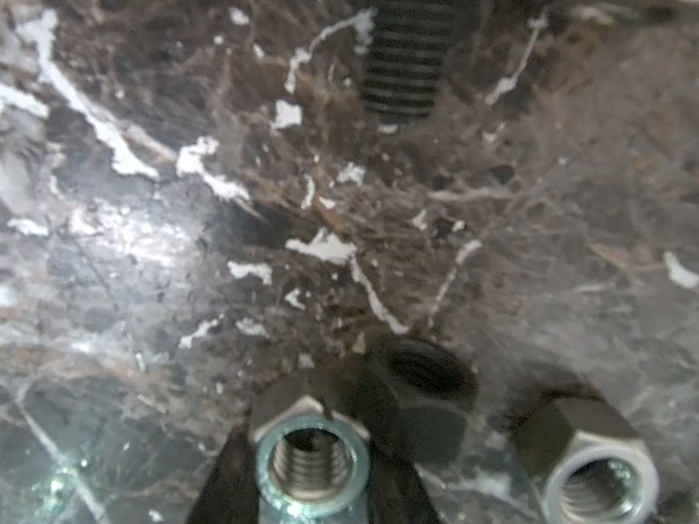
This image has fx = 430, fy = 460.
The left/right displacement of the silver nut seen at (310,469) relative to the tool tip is 0.1 centimetres left.
